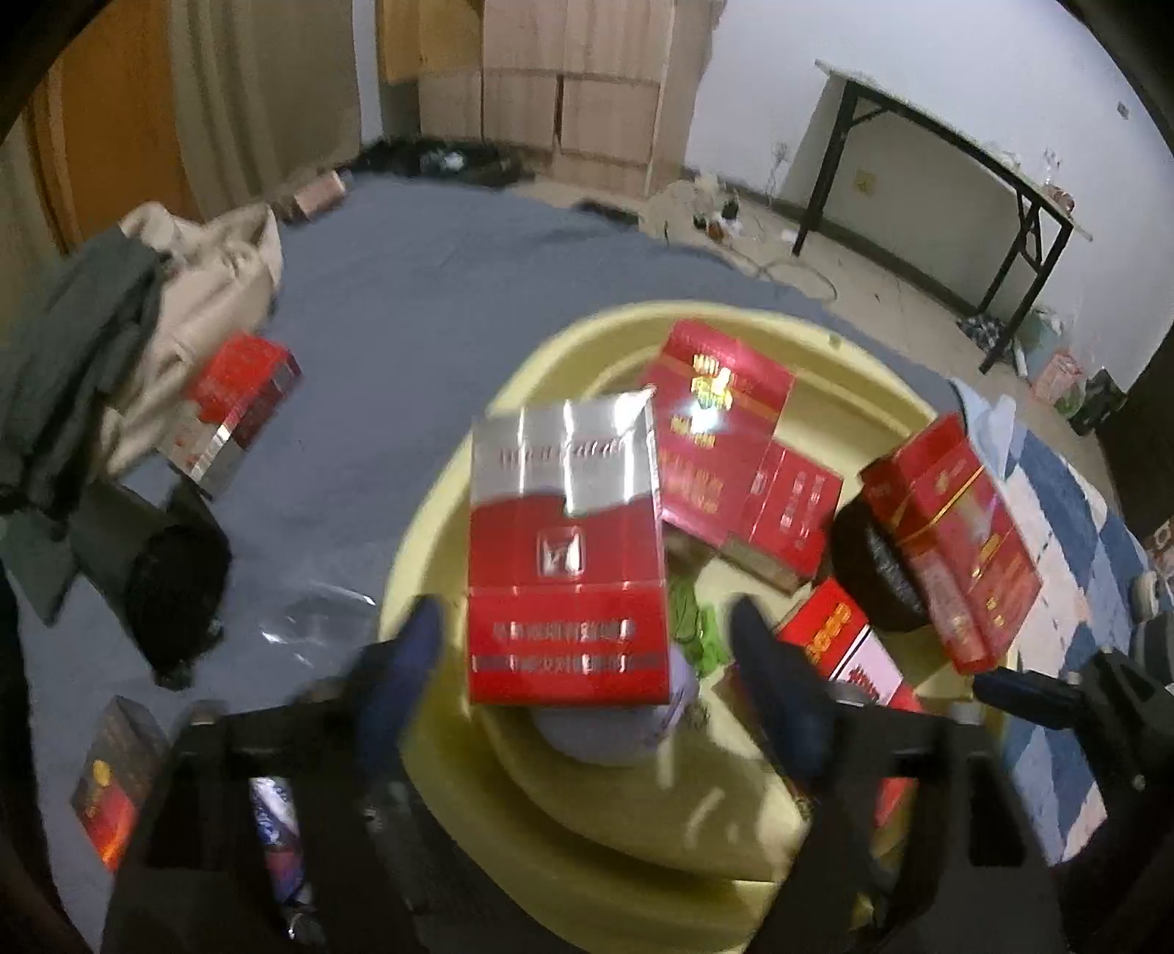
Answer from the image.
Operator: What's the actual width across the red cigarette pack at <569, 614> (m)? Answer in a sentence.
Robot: Side to side, the width of the red cigarette pack at <569, 614> is about 0.050 metres.
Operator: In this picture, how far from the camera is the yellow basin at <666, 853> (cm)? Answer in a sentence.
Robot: Looking through the camera, the yellow basin at <666, 853> is about 11.2 centimetres away.
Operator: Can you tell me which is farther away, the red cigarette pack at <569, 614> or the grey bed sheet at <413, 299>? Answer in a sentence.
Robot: Between the red cigarette pack at <569, 614> and the grey bed sheet at <413, 299>, the more distant from the lens is the grey bed sheet.
